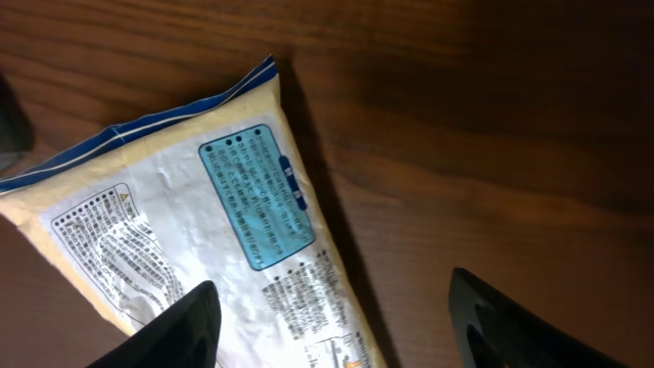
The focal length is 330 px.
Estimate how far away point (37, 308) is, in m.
0.198
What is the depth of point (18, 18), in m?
0.184
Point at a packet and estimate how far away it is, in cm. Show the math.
Location: (171, 205)
Edges: (87, 299), (321, 213)
Apparent span = √((321 − 87)² + (299 − 213)²) = 249 px
Actual span ≈ 11.1 cm
Depth = focal length × actual span / apparent span = 330 × 11.1 / 249 = 14.7 cm
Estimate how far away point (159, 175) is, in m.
0.136
